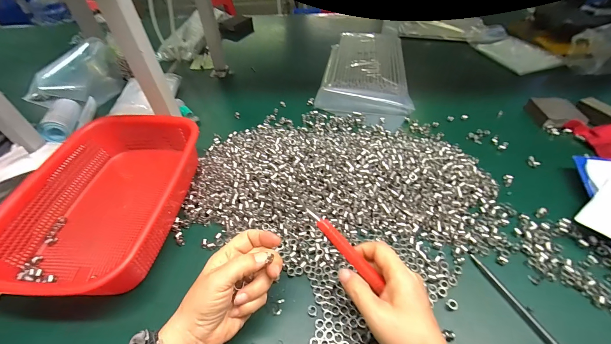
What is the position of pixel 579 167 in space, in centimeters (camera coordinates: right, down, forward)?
(43.7, -0.8, 43.0)

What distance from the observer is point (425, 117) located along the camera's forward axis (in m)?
0.594

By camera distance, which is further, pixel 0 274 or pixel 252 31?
pixel 252 31

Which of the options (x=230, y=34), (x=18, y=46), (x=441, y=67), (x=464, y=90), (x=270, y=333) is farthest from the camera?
(x=18, y=46)

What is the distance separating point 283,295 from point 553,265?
337 mm

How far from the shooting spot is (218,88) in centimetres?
73.6

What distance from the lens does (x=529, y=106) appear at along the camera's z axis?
0.583 meters

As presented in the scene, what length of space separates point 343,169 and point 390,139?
151mm

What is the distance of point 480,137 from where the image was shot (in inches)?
20.57

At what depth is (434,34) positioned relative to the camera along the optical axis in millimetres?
876

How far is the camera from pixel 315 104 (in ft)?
2.011

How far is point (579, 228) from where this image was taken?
0.368m

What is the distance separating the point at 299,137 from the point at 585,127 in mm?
552

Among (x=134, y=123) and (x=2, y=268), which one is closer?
(x=2, y=268)

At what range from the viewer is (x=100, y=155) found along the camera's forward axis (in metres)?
0.473

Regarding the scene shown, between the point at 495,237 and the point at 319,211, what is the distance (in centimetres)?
24.1

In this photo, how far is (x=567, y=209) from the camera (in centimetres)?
38.3

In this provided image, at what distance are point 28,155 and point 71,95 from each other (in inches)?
8.77

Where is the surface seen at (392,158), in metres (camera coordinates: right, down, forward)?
(0.137, -0.021, 0.428)

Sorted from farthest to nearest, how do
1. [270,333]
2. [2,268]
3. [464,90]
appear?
[464,90]
[2,268]
[270,333]

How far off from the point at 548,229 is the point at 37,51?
1692mm

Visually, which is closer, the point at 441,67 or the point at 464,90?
the point at 464,90

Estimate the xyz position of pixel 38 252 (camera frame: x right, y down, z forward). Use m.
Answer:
(-0.368, 0.111, 0.372)
